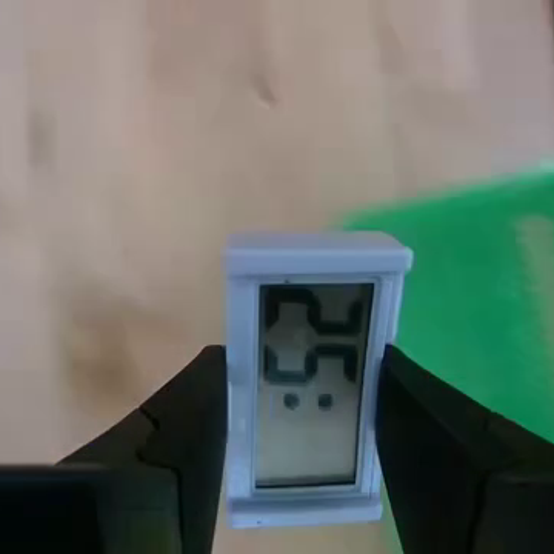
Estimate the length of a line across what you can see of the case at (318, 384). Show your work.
Real size ≈ 6.2 cm
Endpoints: (318, 233), (318, 523)
Size in the image = 523 - 233 = 290 px
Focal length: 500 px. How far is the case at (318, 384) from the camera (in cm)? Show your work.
Depth = focal length · real size / size in the image = 500 · 6.2 / 290 = 10.7 cm
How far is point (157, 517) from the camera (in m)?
0.053
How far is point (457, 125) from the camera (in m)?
0.222
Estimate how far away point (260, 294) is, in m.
0.095
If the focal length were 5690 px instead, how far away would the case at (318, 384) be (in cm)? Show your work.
Depth = focal length · real size / size in the image = 5690 · 6.2 / 290 = 121.6 cm
